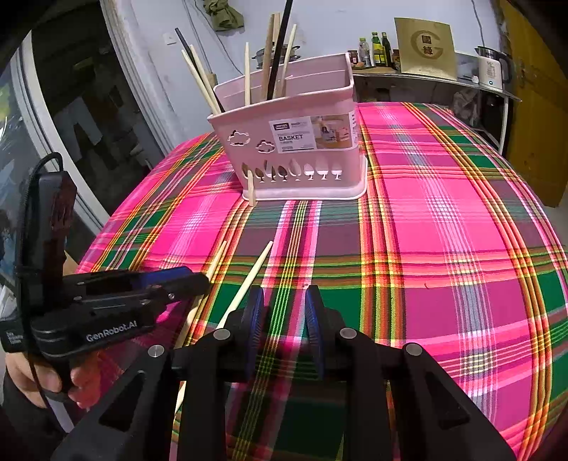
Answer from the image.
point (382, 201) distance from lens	7.6 inches
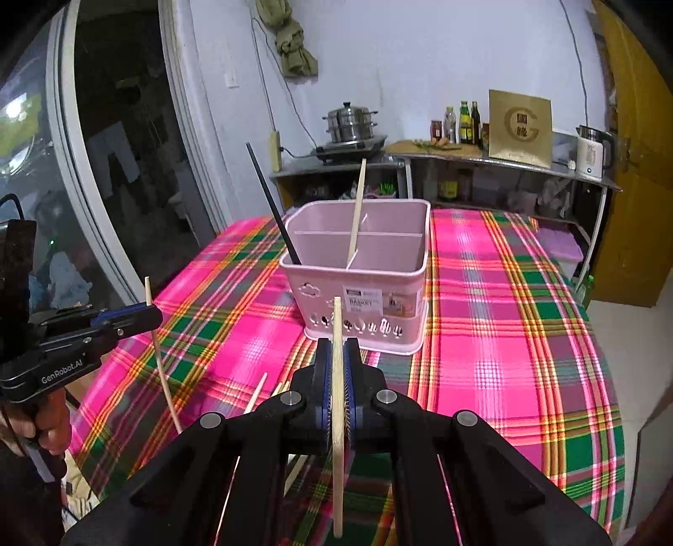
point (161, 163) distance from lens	89.2 inches
